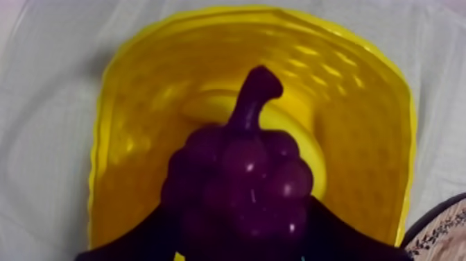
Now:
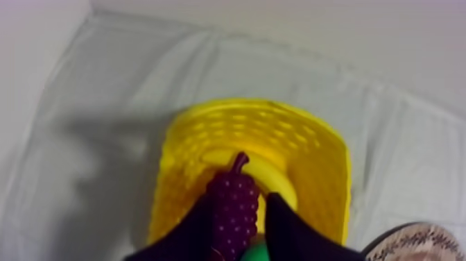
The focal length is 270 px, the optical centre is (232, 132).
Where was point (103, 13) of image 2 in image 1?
out of view
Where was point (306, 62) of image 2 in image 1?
out of view
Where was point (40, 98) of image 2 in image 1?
[2, 57]
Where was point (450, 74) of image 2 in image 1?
out of view
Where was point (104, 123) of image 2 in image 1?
[66, 71]
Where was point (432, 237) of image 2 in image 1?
out of view
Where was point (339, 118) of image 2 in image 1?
[384, 43]
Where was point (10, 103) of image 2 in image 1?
out of view
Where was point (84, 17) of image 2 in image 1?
out of view
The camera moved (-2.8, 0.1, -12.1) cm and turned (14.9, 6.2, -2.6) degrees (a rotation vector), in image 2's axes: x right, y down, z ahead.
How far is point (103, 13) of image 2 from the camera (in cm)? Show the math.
In image 1: out of view, so can't triangulate
Depth ≈ 44.3 cm
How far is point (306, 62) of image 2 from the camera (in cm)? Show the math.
In image 1: out of view, so can't triangulate
Depth ≈ 42.8 cm
